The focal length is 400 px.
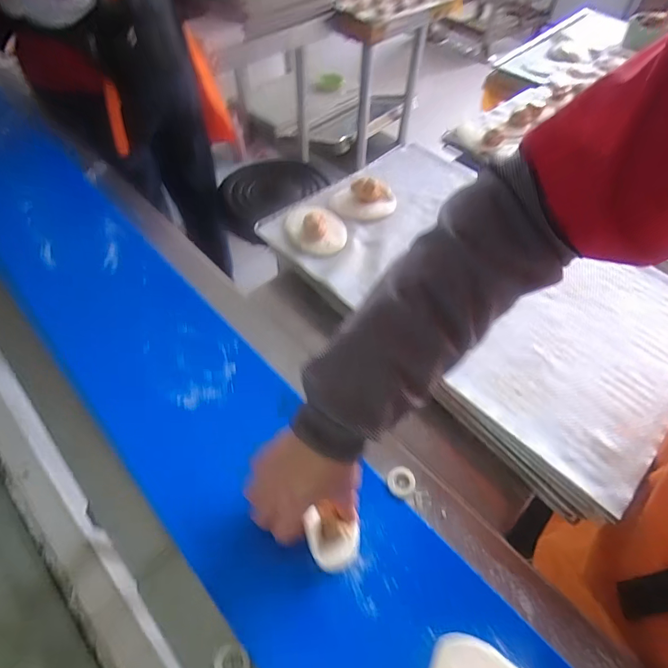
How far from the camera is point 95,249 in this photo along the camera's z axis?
0.656 metres

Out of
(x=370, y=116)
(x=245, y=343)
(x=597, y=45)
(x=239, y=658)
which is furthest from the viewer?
(x=370, y=116)

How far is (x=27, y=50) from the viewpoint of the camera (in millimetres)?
827

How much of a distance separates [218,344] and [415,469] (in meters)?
0.298

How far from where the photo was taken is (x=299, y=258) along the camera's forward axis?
0.605 m

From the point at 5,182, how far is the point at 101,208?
0.170 meters

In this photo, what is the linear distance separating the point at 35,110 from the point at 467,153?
0.985m

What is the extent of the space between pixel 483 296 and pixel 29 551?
917 mm

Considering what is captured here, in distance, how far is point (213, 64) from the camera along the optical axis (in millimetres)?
1411

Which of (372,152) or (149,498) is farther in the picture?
(372,152)

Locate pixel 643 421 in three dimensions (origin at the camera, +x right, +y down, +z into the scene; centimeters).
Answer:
(36.5, 10.3, 47.5)

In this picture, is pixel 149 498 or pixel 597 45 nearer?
pixel 149 498

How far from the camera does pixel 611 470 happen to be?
1.423ft

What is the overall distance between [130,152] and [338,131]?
1466mm

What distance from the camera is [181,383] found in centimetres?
51.1

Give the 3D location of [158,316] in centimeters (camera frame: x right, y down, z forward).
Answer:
(-24.8, -2.4, 56.9)

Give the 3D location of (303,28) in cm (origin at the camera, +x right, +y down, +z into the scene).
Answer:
(-10.3, -102.7, 135.7)

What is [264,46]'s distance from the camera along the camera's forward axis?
1.318 metres

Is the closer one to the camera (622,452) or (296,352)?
(622,452)

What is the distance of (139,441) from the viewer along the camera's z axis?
46.2cm

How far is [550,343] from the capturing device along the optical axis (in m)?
0.531

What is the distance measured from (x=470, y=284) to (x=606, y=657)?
37.6 cm

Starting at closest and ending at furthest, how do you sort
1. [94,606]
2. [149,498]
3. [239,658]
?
[239,658] → [149,498] → [94,606]
